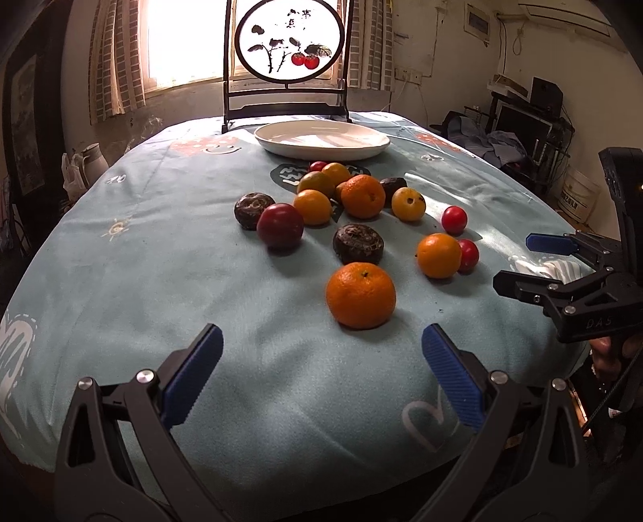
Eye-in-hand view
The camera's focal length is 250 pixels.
[request] In a nearest-first ordering of the small orange seen at (362, 192) and the orange fruit seen at (360, 292) by distance from the camera, would placing the orange fruit seen at (360, 292) second be correct or wrong?
[reply] wrong
[request] In 'the orange fruit seen at (360, 292) is ___ the camera than the small orange seen at (362, 192)', which phrase, farther from or closer to, would make the sentence wrong?
[reply] farther from
